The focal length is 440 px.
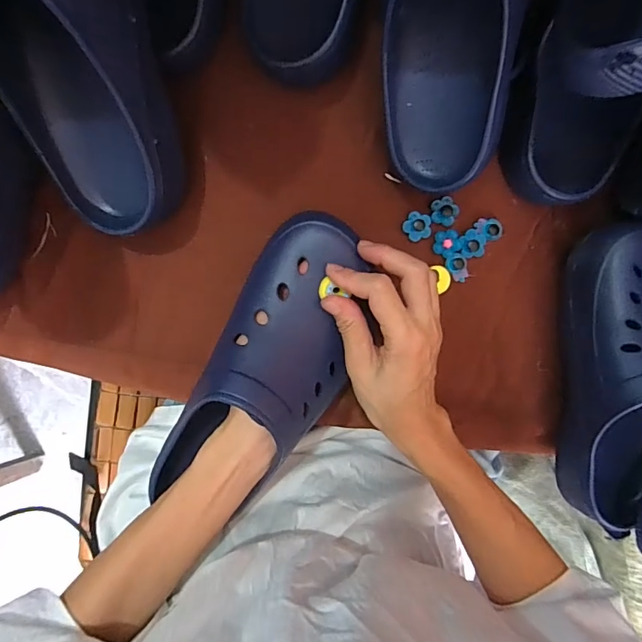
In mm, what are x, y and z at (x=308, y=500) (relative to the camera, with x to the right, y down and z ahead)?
(-11, 162, 405)

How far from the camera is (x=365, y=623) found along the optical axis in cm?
25.0

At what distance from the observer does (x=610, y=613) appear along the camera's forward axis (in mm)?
323

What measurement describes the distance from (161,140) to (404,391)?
237 millimetres

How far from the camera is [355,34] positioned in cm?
34.8

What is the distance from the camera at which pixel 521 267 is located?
1.319 ft

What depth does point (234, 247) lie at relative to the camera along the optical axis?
377mm

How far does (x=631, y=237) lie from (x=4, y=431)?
1206mm

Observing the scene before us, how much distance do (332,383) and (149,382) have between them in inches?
6.41

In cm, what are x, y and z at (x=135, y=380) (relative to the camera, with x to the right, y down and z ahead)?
(-16.1, 5.1, 38.8)

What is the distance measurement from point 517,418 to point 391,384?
0.625ft

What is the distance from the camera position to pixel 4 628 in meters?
0.295

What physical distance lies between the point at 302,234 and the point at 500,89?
166mm

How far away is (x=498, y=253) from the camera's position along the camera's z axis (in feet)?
1.316

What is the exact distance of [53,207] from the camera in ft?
1.175

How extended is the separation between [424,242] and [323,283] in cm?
12.3

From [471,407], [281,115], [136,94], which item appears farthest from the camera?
[471,407]

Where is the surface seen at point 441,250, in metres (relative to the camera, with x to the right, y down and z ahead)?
(0.107, -0.063, 0.390)

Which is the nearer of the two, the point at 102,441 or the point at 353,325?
the point at 353,325

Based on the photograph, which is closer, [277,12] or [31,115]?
[31,115]

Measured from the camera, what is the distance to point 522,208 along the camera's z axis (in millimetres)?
400

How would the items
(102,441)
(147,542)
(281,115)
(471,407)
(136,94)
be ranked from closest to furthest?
(136,94), (147,542), (281,115), (471,407), (102,441)

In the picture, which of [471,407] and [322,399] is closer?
[322,399]
